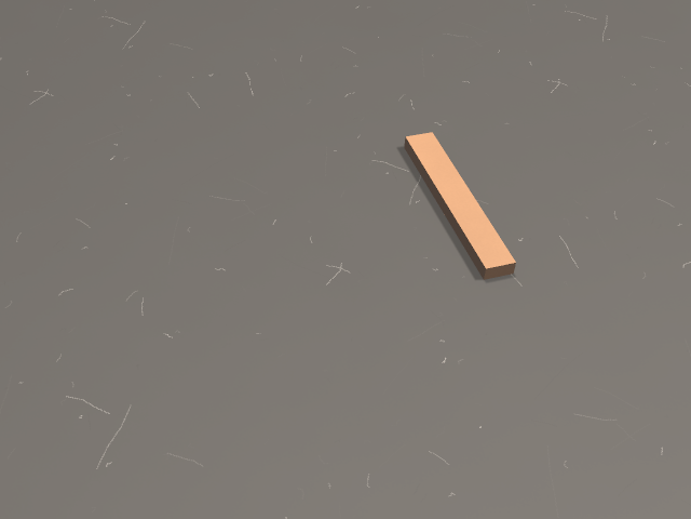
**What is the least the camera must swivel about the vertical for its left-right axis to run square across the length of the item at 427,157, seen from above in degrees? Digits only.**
22

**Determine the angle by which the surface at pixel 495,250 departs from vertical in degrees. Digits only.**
90

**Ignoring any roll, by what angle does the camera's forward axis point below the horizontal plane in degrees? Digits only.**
44

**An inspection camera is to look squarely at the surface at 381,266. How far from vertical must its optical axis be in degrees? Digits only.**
0

